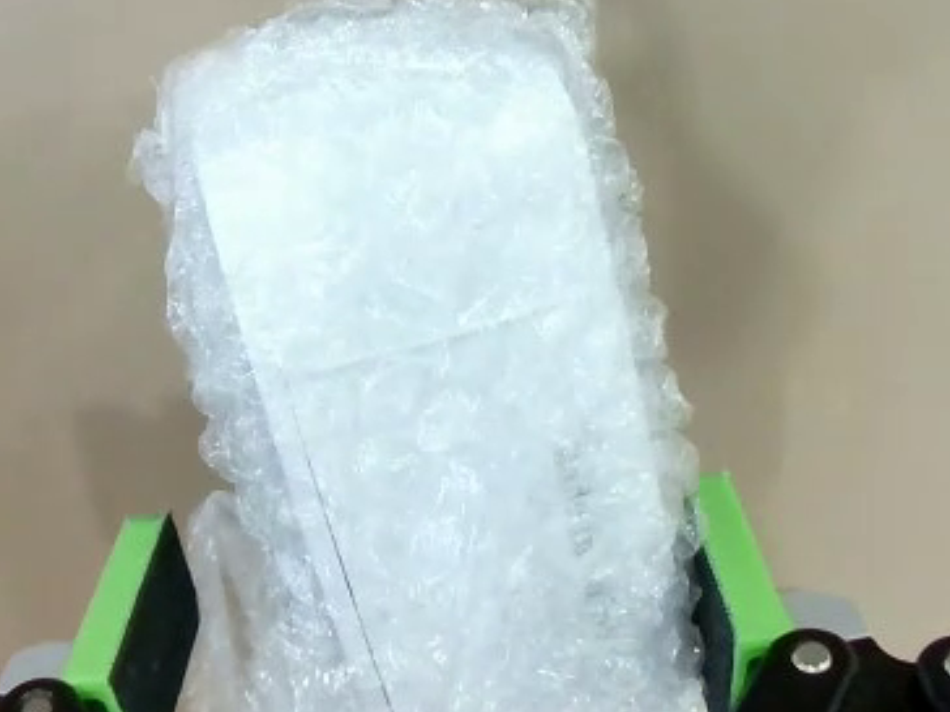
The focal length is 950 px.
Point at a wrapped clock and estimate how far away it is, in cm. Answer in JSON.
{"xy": [408, 402], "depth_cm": 11.3}
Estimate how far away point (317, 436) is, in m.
0.11
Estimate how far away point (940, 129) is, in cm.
18.4
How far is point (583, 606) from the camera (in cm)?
11.6
